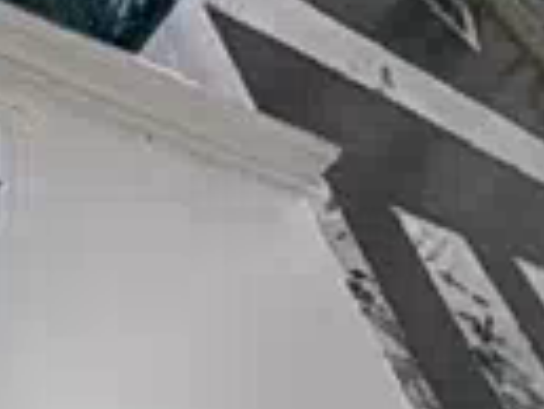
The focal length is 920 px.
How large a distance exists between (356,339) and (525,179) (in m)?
4.084

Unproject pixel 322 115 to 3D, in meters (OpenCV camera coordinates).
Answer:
(0.175, -0.309, 3.172)

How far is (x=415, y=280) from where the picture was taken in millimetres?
2723

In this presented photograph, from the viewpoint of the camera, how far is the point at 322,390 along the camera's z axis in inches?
20.27

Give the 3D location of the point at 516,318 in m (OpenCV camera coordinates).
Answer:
(0.811, 0.377, 3.048)

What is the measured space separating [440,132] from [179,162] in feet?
11.672

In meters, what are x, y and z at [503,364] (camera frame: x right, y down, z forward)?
(0.684, 0.472, 2.714)

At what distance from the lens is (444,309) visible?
8.850 ft

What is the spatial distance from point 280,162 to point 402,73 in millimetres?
3749

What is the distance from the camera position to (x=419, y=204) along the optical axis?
10.497ft

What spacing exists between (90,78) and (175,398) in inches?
8.39

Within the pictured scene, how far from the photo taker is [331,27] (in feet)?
13.290

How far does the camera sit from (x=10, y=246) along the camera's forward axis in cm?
43.1

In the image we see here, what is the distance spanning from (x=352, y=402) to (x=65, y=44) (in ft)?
0.864

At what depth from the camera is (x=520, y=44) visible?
7383 millimetres

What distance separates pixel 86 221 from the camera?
0.483 m

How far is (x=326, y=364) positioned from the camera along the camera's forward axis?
53.6 cm

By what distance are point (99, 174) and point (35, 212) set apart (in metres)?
0.067
